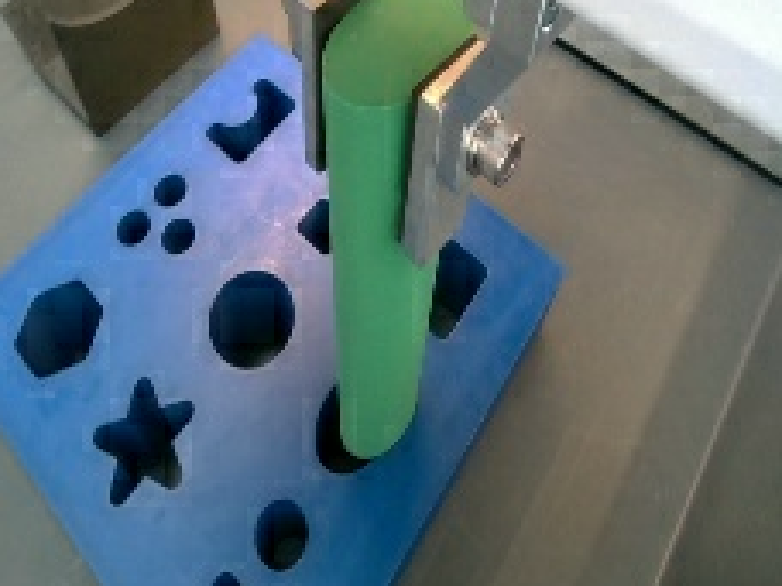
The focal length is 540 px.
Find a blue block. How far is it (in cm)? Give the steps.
Position in the image: (162, 457)
Edge pixels: (44, 236), (423, 525)
Size in pixels = sqrt((423 - 44)**2 + (525 - 236)**2) = 477 px
Real size ~ 22.7 cm
Distance = focal length * real size / size in pixels = 540 * 22.7 / 477 = 25.7 cm
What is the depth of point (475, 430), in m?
0.24
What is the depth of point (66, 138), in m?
0.39
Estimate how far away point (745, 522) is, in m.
0.24
